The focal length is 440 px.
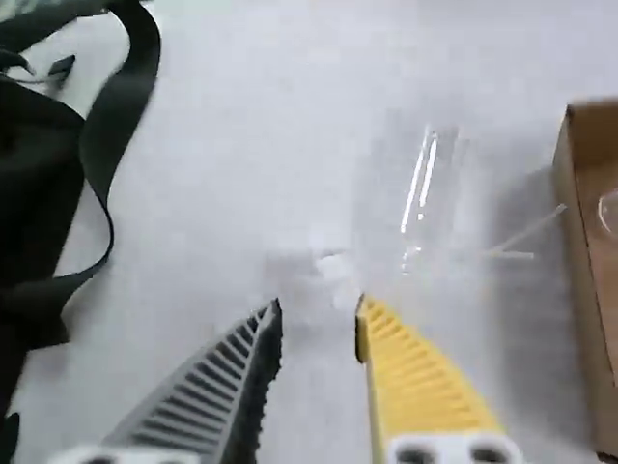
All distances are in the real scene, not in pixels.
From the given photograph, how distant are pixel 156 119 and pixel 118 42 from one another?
8.2cm

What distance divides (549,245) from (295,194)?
0.455ft

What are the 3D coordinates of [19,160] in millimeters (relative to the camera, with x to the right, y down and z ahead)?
(-188, -44, 294)

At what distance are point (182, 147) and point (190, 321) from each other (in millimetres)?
116

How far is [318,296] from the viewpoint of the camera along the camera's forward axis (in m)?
0.24

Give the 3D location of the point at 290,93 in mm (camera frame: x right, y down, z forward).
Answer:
(-7, -87, 287)

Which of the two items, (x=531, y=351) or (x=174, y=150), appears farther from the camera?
(x=174, y=150)

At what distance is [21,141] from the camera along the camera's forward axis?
0.988 feet

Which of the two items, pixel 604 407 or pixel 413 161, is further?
pixel 413 161

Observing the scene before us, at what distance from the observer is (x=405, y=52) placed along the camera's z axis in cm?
27.9

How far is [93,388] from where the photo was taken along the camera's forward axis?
0.26m

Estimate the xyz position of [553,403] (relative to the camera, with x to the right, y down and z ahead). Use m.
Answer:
(0.114, 0.079, 0.198)

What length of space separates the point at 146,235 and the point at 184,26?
0.16 m

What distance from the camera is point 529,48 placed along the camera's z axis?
252mm

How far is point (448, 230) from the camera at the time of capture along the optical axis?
0.24 metres

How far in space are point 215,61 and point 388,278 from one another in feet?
0.63

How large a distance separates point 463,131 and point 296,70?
114 mm

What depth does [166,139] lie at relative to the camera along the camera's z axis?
0.30 meters

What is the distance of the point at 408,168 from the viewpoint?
0.25m

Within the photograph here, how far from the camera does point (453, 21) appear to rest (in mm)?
274
